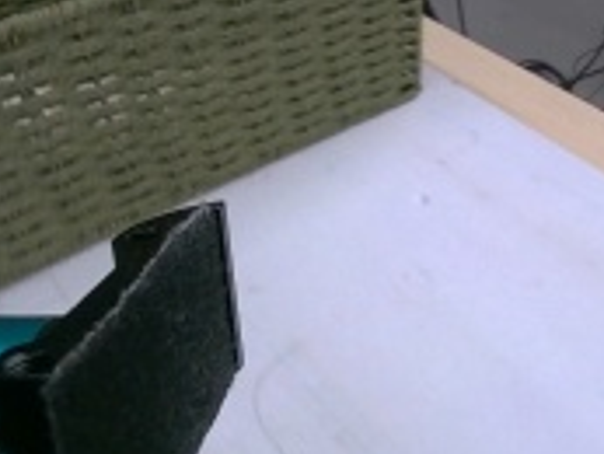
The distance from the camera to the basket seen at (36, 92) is 13.6 inches.
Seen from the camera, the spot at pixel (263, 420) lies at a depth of 12.2 inches.
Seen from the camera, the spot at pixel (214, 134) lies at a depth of 16.0 inches.
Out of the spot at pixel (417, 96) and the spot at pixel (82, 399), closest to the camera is the spot at pixel (82, 399).
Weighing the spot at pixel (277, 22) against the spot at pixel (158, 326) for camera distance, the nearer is the spot at pixel (158, 326).
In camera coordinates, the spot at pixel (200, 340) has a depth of 3.7 inches.
